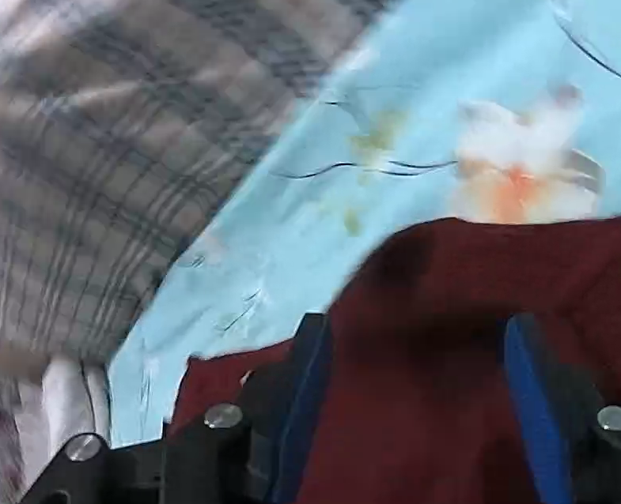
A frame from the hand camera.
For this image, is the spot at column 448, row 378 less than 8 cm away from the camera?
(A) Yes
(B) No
(B) No
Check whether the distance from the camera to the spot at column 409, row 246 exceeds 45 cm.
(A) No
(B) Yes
(A) No
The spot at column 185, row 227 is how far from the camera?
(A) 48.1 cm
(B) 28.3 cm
(A) 48.1 cm
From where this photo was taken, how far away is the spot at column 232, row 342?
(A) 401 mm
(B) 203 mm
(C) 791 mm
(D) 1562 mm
(A) 401 mm
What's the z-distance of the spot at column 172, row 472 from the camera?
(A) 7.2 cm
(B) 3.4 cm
(A) 7.2 cm
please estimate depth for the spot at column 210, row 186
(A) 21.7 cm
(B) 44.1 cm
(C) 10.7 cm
(B) 44.1 cm
